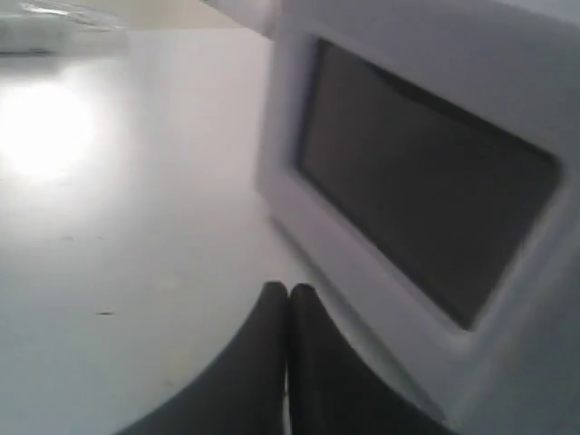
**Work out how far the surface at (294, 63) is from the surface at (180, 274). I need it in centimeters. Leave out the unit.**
20.0

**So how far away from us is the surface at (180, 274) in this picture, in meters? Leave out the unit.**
0.386

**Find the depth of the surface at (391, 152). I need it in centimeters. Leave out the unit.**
28.4

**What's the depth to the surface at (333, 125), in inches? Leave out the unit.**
13.2

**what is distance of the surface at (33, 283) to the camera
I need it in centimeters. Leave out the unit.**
36.4

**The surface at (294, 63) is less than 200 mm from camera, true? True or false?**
False.

